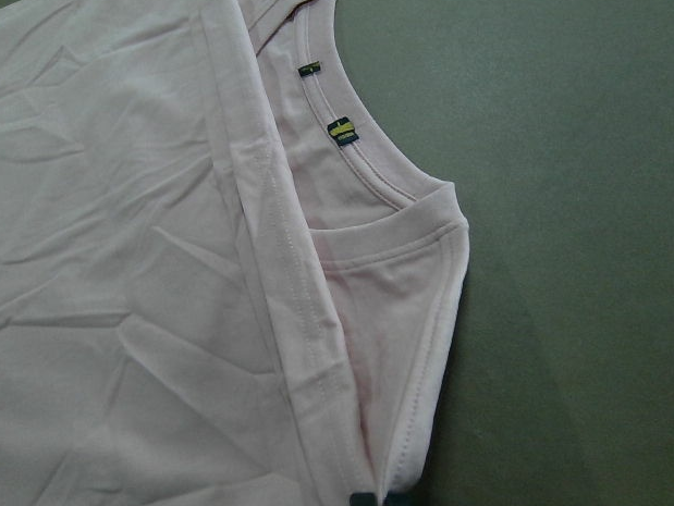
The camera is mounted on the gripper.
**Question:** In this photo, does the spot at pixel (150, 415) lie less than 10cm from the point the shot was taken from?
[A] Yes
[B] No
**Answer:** B

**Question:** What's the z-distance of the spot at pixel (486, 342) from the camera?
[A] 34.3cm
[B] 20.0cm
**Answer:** B

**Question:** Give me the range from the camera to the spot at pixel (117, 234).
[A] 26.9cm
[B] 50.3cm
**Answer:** A

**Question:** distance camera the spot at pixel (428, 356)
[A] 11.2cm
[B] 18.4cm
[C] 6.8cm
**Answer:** B

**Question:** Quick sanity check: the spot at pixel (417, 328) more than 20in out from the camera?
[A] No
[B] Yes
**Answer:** A

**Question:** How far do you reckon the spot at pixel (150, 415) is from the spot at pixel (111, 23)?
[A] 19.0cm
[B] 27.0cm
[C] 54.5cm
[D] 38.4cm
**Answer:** B

